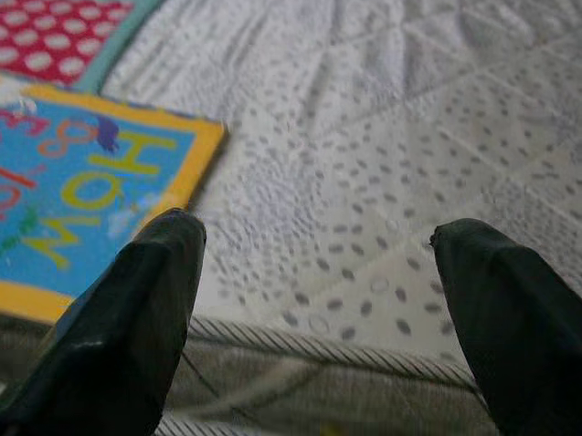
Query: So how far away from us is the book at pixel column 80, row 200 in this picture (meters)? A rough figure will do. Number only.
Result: 0.21
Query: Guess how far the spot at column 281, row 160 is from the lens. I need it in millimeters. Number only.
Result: 258
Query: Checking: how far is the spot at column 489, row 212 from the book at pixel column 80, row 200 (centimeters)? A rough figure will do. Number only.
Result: 25
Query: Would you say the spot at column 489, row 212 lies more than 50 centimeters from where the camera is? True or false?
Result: false
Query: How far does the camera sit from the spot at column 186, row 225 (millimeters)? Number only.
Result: 90
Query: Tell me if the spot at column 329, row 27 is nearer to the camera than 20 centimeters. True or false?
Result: false
